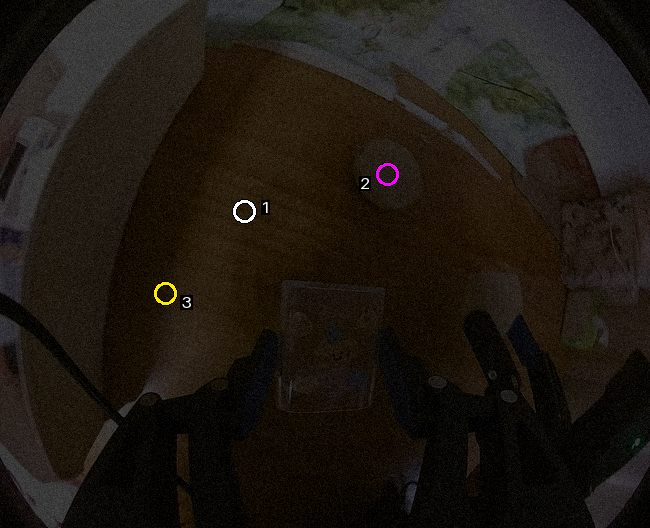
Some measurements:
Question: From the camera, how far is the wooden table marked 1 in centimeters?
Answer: ~14.6 centimeters

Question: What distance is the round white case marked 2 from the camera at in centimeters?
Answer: ~16.0 centimeters

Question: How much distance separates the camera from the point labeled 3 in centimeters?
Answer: ~13.0 centimeters

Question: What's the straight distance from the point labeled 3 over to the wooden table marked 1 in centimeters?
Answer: ~7.2 centimeters

